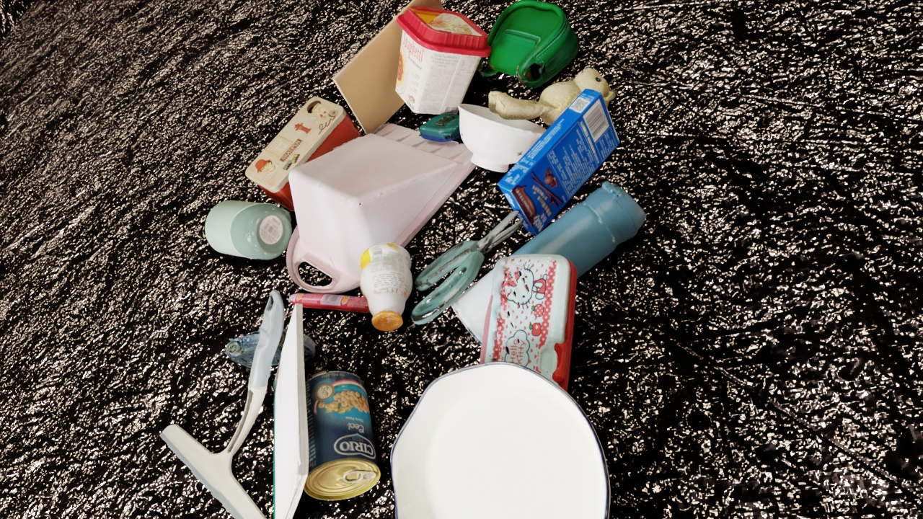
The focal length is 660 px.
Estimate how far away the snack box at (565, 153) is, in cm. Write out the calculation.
Opposite edges: (606, 105), (512, 208)
Real span: about 16.2 cm
Apparent span = sqrt((606 - 512)^2 + (208 - 105)^2) = 139 px
Distance = focal length * real span / apparent span = 660 * 16.2 / 139 = 76.9 cm
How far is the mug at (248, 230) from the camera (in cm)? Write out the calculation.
Opposite edges: (204, 225), (291, 233)
Real span: about 13.0 cm
Apparent span = sqrt((291 - 204)^2 + (233 - 225)^2) = 87 px
Distance = focal length * real span / apparent span = 660 * 13.0 / 87 = 98.6 cm
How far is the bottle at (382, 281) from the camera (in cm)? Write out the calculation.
Opposite edges: (386, 243), (386, 331)
Real span: about 10.5 cm
Apparent span = 331 - 243 = 88 px
Distance = focal length * real span / apparent span = 660 * 10.5 / 88 = 78.8 cm
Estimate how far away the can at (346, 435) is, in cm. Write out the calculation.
Opposite edges: (345, 371), (341, 500)
Real span: about 13.3 cm
Apparent span = sqrt((345 - 341)^2 + (500 - 371)^2) = 129 px
Distance = focal length * real span / apparent span = 660 * 13.3 / 129 = 68.0 cm
